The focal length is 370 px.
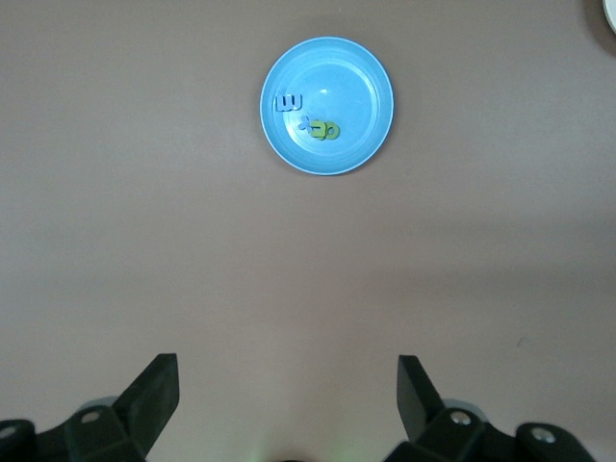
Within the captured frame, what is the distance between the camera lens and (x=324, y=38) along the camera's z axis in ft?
1.773

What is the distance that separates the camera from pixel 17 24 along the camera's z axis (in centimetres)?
59.5

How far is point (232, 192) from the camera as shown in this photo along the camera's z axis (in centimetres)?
61.1

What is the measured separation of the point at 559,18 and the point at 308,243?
493mm

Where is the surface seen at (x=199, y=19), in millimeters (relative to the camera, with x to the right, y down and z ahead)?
(-172, -333, 572)

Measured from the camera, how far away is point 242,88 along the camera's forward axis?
1.913 feet

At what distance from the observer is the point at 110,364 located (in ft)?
2.228

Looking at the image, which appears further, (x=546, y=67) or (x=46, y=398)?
(x=46, y=398)

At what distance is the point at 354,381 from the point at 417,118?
448mm

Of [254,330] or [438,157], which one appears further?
[254,330]

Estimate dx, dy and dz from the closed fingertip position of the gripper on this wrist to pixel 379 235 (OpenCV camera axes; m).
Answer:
(0.121, -0.062, 0.438)

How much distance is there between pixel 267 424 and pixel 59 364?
40.3 cm

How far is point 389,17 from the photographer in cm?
55.1

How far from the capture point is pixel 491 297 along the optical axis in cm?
60.4

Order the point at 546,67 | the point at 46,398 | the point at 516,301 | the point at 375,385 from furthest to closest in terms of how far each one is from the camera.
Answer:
the point at 46,398, the point at 375,385, the point at 516,301, the point at 546,67

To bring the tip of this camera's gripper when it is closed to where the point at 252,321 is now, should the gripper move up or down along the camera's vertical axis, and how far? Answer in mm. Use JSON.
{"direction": "down", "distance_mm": 87}

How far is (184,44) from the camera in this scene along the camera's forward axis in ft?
1.901

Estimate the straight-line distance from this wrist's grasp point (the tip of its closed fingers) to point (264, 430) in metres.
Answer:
0.594

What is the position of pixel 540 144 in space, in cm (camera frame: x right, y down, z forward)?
(34.8, -13.7, 56.2)

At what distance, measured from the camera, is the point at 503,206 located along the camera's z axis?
0.580 meters

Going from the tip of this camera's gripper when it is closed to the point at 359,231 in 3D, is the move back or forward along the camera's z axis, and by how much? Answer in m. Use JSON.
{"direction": "forward", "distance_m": 0.440}

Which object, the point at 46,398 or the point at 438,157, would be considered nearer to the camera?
the point at 438,157

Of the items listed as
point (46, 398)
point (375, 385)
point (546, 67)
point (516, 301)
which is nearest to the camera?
point (546, 67)

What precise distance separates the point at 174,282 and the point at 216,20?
0.428 metres

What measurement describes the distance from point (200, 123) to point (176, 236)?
19.1 centimetres

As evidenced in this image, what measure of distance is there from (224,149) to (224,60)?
0.137 meters

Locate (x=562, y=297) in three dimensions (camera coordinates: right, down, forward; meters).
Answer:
(0.405, 0.101, 0.595)
